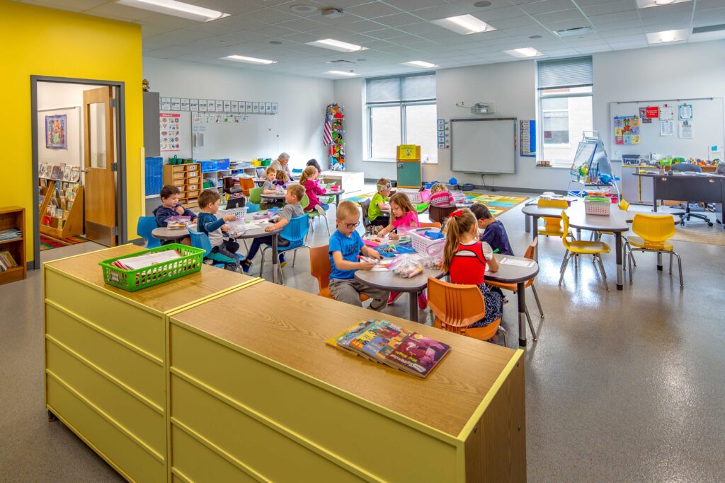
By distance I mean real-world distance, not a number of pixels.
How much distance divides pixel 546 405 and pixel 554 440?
0.37 m

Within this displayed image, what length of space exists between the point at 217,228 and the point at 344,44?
6.13 metres

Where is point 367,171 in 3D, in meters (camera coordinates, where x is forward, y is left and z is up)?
(15.65, -0.17, 2.22)

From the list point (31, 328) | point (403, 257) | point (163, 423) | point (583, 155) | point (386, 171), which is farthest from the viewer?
point (386, 171)

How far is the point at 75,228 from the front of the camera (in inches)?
310

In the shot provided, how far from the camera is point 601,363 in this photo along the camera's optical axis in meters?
3.55

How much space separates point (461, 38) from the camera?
9.10m

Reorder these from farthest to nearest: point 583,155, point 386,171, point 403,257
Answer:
point 386,171 > point 583,155 > point 403,257

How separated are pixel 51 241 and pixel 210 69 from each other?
5.92m

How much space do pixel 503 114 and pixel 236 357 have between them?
12283 mm

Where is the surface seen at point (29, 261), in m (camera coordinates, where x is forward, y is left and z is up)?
(6.01, 4.06, -0.24)

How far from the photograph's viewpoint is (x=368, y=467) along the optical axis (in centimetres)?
138

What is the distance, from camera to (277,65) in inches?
471

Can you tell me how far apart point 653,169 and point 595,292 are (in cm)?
593

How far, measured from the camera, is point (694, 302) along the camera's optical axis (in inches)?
187

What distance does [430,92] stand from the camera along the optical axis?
14.0 m

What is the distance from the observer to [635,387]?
10.5 feet

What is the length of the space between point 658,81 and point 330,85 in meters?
8.98

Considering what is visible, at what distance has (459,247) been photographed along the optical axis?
3.27m

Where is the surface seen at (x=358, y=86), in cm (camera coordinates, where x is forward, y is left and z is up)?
(1512, 12, 475)

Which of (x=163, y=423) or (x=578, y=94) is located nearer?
(x=163, y=423)

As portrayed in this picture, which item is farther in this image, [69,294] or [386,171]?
[386,171]

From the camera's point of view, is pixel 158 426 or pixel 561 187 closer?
pixel 158 426
